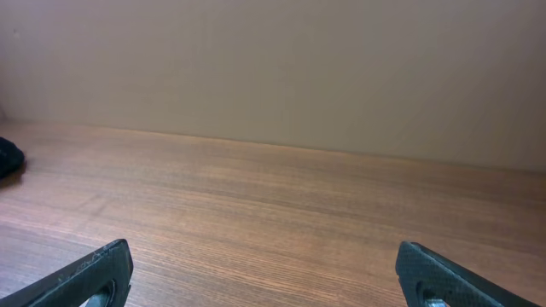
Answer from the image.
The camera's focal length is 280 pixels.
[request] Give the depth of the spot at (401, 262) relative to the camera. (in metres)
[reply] Looks like 0.093 metres.
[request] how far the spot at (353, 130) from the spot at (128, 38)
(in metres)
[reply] Somewhere around 0.545 metres.
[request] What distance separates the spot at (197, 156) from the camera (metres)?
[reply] That's 0.601 metres.
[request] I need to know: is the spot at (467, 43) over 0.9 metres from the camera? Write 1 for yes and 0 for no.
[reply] 0
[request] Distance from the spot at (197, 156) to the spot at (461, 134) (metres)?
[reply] Approximately 0.540 metres.
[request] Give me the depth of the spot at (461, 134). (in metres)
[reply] Looks like 0.540 metres.
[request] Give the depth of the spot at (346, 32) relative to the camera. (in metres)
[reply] The depth is 0.508 metres.
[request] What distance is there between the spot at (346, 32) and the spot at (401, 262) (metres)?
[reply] Roughly 0.499 metres in a straight line.
